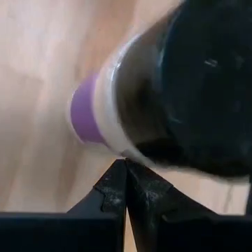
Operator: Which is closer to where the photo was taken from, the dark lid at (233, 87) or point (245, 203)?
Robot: dark lid at (233, 87)
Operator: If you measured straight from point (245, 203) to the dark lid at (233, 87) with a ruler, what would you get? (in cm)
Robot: 18.7
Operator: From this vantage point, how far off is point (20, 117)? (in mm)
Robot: 133
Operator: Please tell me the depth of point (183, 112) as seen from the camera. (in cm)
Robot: 4.9
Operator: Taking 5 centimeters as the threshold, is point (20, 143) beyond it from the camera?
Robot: yes
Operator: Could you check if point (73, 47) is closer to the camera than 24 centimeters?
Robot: yes
